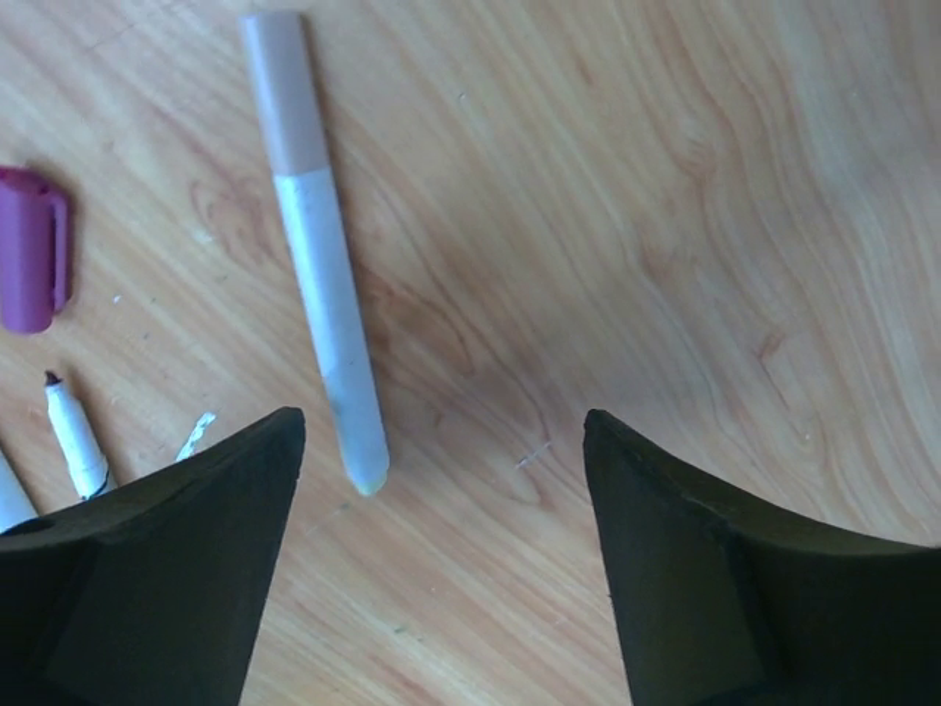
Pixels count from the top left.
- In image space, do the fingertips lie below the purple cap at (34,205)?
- Yes.
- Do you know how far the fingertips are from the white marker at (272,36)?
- 9.5 centimetres.
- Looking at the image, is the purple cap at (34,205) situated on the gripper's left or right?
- Left.
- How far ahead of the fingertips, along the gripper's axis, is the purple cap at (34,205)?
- 2.7 centimetres.
